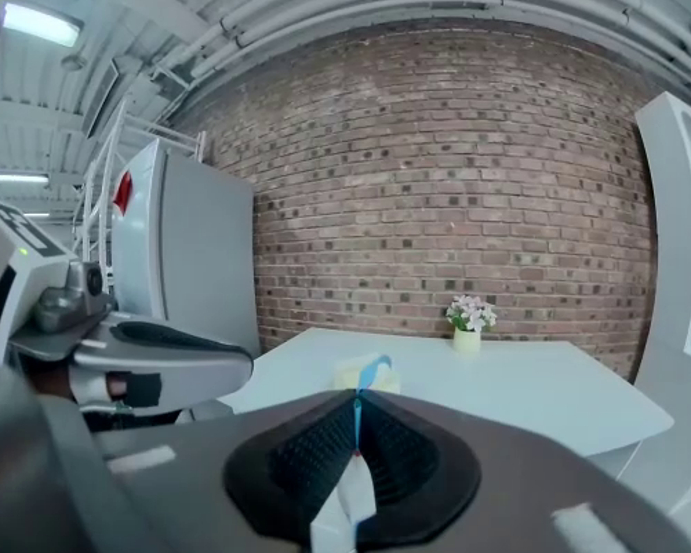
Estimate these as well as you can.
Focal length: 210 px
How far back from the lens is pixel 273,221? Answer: Approximately 1063 mm
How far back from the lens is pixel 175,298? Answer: Approximately 643 mm
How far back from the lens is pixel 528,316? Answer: Approximately 675 mm
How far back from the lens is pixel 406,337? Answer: Approximately 836 mm
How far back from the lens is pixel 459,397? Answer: Approximately 413 mm
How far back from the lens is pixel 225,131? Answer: Approximately 1172 mm
